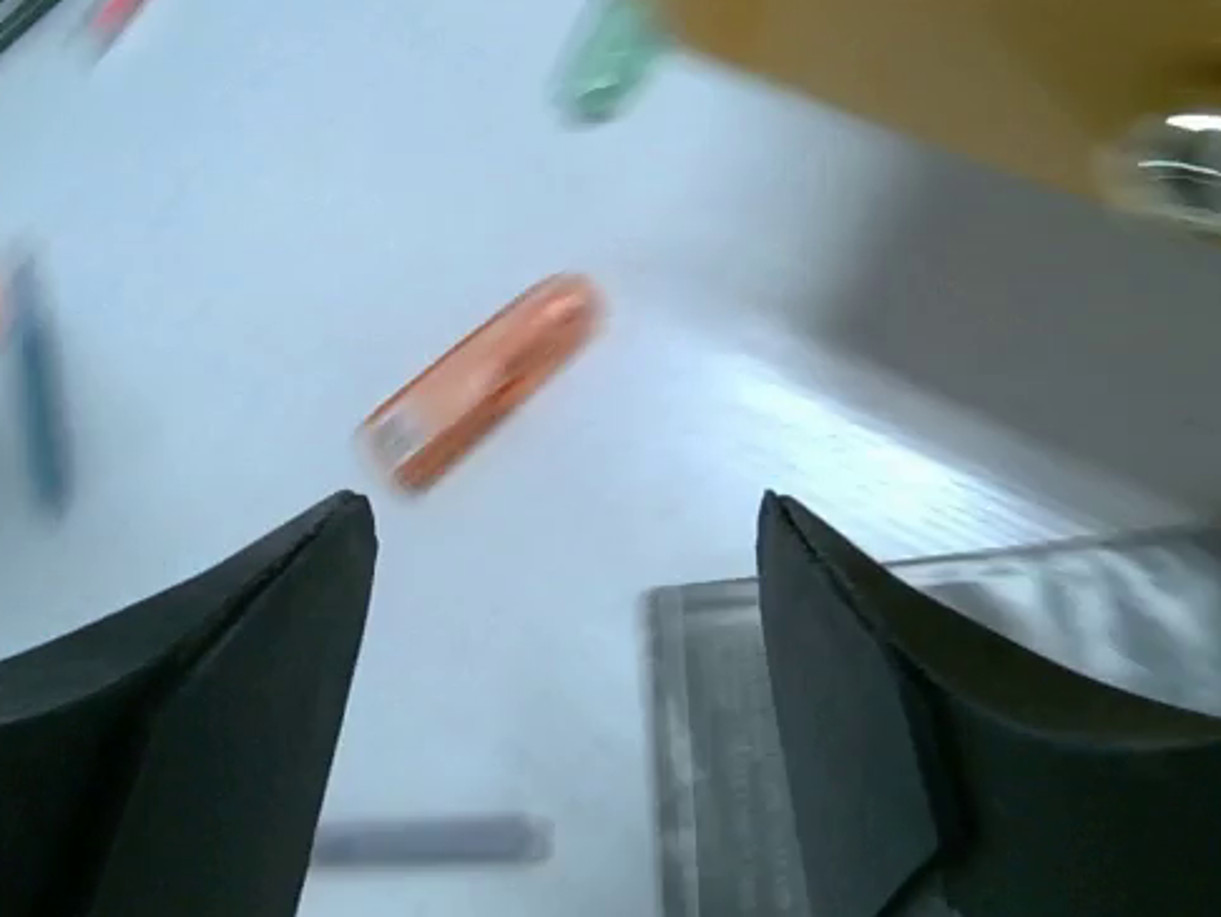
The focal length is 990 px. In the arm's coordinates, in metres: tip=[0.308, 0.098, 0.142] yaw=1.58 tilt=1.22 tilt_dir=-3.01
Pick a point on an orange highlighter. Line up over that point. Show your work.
Orange highlighter: at (481, 383)
Going straight down, the gripper lands at: (735, 607)
Gap right in the picture: about -0.074 m
Gap up in the picture: about 0.070 m
Picture right, in the arm's axes = (cos(yaw), sin(yaw)) = (cos(1.58), sin(1.58)) = (-0.009, 1.000)
Picture up, in the arm's axes = (-sin(yaw), cos(yaw)) = (-1.000, -0.009)
Move = gap right * picture right + gap up * picture up = -0.074 * (-0.009, 1.000) + 0.070 * (-1.000, -0.009) = (-0.069, -0.075) m
Goal = tip + move = (0.308, 0.098) + (-0.069, -0.075) = (0.239, 0.023) m
Length of the move = sqrt((-0.069)^2 + (-0.075)^2) = 0.102 m
Lined up before the move (within 0.02 m)? 0.102 >= 0.02, so no
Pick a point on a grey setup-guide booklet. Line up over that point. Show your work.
Grey setup-guide booklet: at (732, 772)
Going straight down, the gripper lands at: (735, 607)
Gap right in the picture: about -0.001 m
Gap up in the picture: about -0.041 m
Picture right, in the arm's axes = (cos(yaw), sin(yaw)) = (cos(1.58), sin(1.58)) = (-0.009, 1.000)
Picture up, in the arm's axes = (-sin(yaw), cos(yaw)) = (-1.000, -0.009)
Move = gap right * picture right + gap up * picture up = -0.001 * (-0.009, 1.000) + (-0.041) * (-1.000, -0.009) = (0.041, -0.001) m
Goal = tip + move = (0.308, 0.098) + (0.041, -0.001) = (0.349, 0.097) m
Length of the move = sqrt(0.041^2 + (-0.001)^2) = 0.041 m
Lined up before the move (within 0.02 m)? 0.041 >= 0.02, so no
